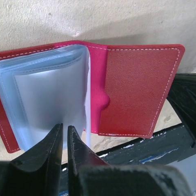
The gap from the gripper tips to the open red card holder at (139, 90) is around 0.073m.
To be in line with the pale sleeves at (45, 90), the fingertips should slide 0.013m left.
